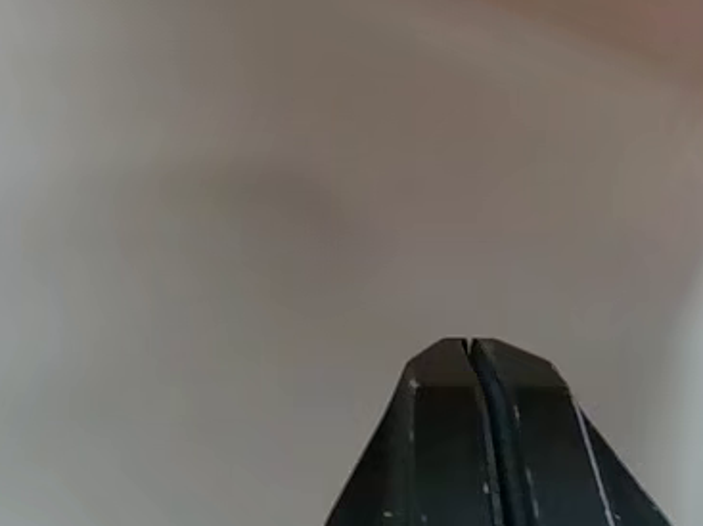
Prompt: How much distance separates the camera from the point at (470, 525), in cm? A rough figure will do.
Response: approx. 6 cm

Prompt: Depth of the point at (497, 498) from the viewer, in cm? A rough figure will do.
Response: approx. 6 cm

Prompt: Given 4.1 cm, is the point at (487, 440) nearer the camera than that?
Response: no

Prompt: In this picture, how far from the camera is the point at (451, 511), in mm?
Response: approx. 61 mm

